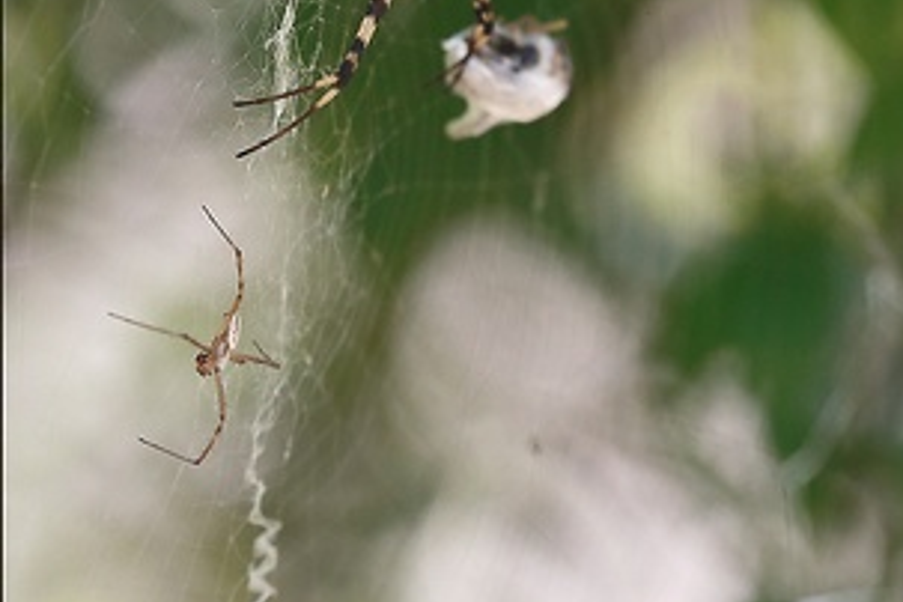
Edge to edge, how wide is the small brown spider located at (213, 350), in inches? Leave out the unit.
0.5

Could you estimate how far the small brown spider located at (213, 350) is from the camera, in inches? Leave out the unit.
10.7

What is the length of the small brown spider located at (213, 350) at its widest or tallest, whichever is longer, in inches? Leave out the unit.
0.8

